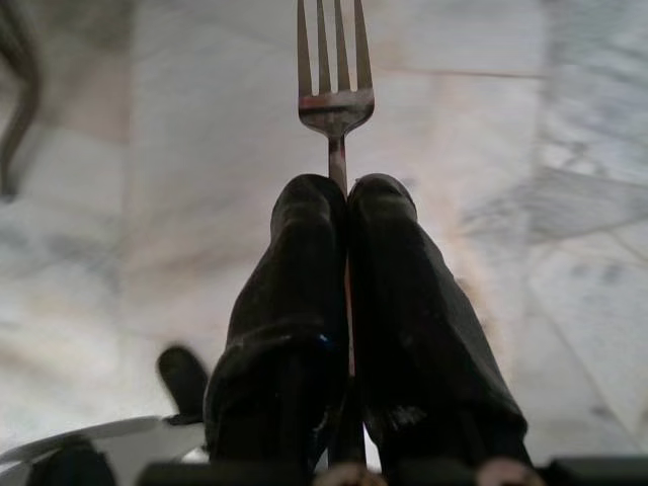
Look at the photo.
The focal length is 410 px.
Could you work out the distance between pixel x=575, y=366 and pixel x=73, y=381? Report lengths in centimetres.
79.1 cm
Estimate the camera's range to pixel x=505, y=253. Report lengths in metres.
0.614 m
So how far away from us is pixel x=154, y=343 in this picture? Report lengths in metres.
0.627 m
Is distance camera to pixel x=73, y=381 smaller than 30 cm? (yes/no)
no
